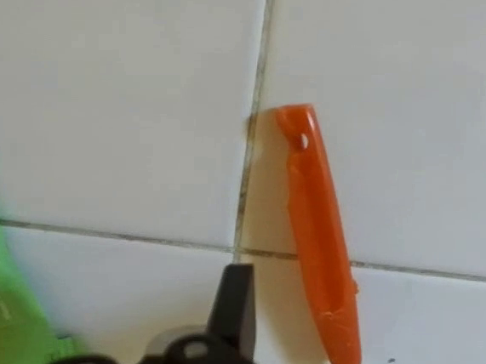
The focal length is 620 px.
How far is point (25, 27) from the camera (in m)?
0.198
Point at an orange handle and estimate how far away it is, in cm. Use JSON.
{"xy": [312, 198], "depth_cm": 20.8}
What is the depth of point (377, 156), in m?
0.219
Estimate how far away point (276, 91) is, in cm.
20.9
